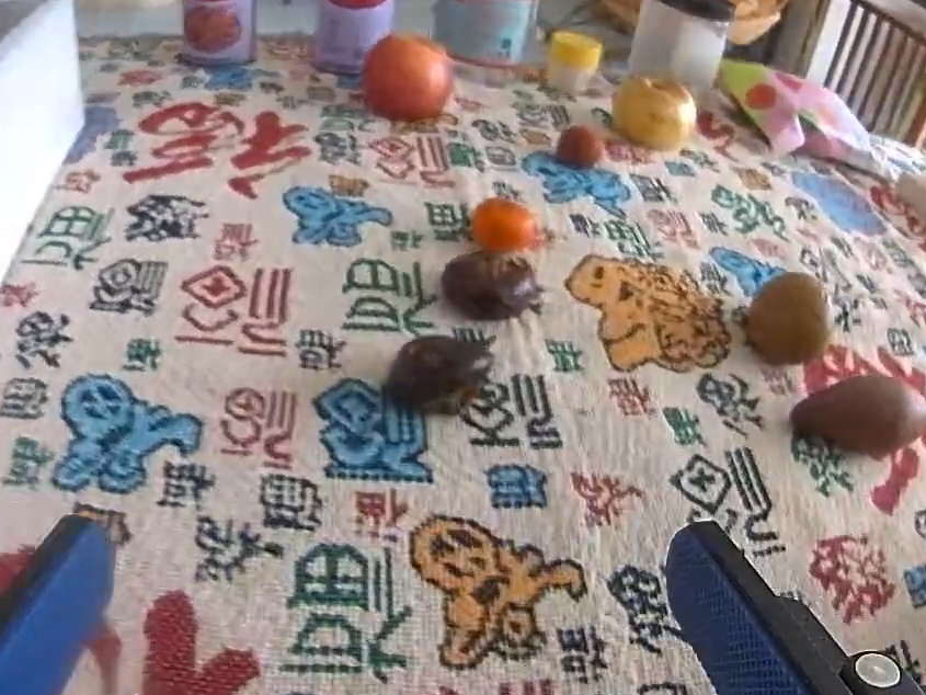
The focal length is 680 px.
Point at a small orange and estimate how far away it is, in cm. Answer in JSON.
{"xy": [501, 226], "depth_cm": 34.3}
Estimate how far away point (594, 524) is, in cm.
23.4
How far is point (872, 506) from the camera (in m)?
0.246
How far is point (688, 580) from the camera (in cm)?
9.7
